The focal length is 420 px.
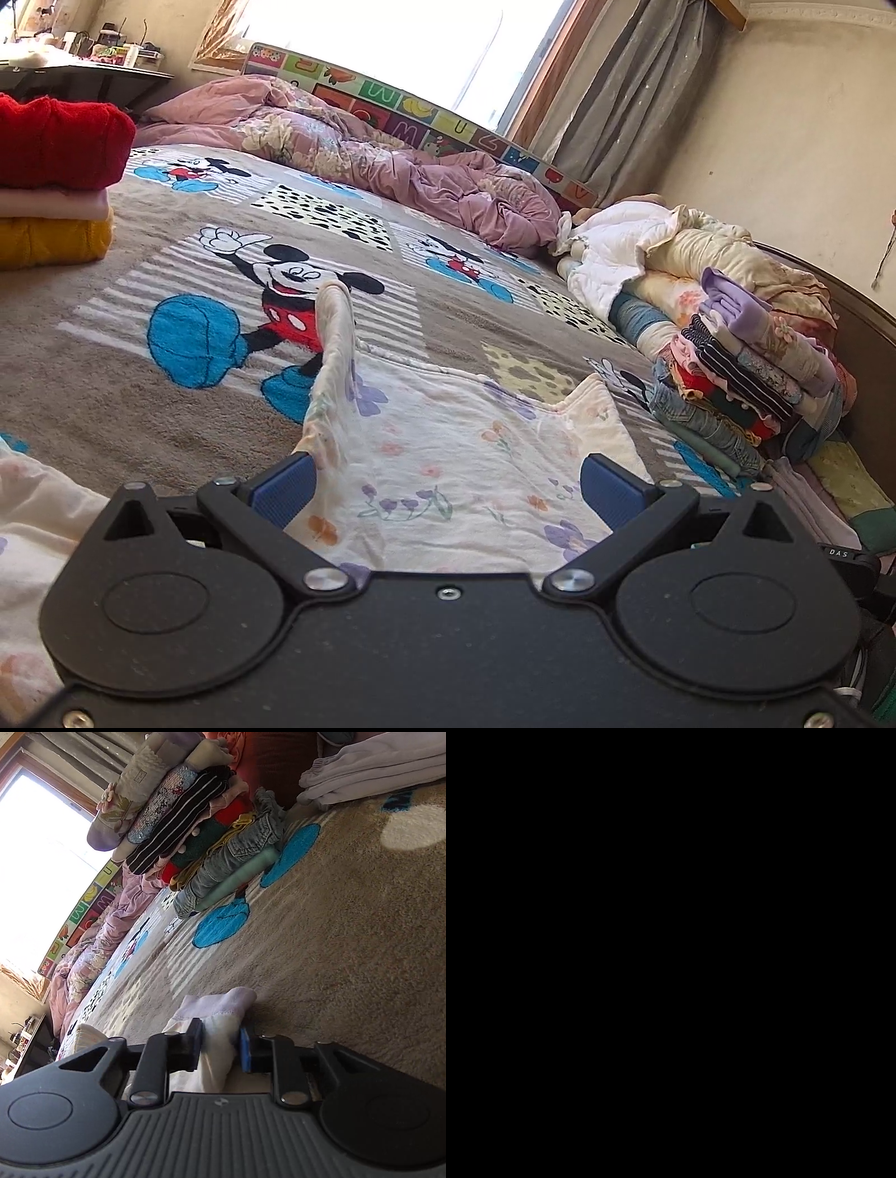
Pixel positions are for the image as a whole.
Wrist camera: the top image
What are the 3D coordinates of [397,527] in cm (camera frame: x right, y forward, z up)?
(-2.6, 19.3, -8.2)

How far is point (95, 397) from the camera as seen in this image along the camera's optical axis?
0.17 meters

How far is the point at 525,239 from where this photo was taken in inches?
56.22

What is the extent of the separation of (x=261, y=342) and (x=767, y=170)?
1.90 meters

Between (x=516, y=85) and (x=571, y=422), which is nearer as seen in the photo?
(x=571, y=422)

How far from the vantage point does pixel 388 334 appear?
0.40 metres

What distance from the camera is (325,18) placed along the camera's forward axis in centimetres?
123.3

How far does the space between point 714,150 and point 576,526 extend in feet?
6.72

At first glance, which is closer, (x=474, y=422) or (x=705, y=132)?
(x=474, y=422)

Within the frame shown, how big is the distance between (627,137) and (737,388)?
1.64m

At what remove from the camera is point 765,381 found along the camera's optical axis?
1.563 feet

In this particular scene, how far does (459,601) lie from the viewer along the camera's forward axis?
0.181 feet

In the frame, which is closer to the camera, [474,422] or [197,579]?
[197,579]

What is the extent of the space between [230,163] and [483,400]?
917 millimetres

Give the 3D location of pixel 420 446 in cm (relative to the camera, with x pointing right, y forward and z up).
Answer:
(-1.9, 25.7, -5.3)

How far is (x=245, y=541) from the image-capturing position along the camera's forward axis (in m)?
0.07

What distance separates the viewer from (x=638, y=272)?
1.03 metres
